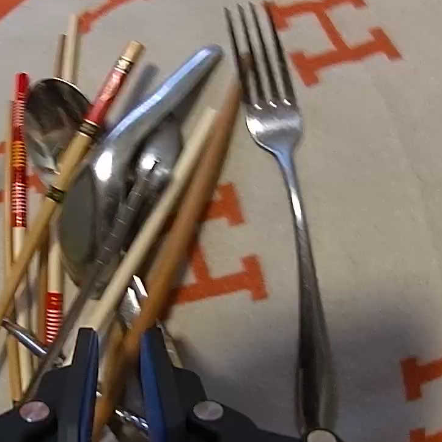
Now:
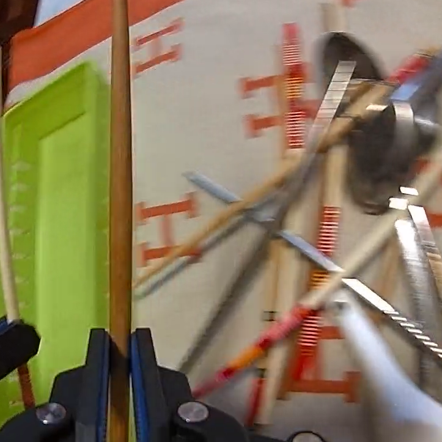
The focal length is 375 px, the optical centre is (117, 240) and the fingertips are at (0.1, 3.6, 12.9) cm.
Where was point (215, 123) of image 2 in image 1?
out of view
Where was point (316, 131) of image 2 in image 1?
[39, 202]
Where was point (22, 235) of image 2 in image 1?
out of view
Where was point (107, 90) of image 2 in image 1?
out of view
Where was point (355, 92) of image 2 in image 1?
[63, 151]
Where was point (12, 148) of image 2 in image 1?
out of view
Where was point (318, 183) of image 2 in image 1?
[44, 265]
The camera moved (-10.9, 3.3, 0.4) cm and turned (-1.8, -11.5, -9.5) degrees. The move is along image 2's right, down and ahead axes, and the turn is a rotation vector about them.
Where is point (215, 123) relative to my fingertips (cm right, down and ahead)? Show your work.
Same point in image 1: out of view, so can't triangulate
Estimated depth ≈ 22.8 cm
Right of the camera ≈ 6.3 cm
Down from the camera ≈ -7.6 cm
Offset = (right, down, depth) − fingertips = (6.3, -7.6, 22.8) − (0.1, 3.6, 12.9) = (6.2, -11.2, 9.9) cm
Would closing now pinch that exact spot? no
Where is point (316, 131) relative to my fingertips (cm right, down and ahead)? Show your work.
Same point in image 1: (39, 202)
Lens distortion: too large to triangulate
Estimated depth ≈ 18.2 cm
Right of the camera ≈ 11.2 cm
Down from the camera ≈ -6.2 cm
Offset = (right, down, depth) − fingertips = (11.2, -6.2, 18.2) − (0.1, 3.6, 12.9) = (11.1, -9.8, 5.3) cm
Would closing now pinch that exact spot? no
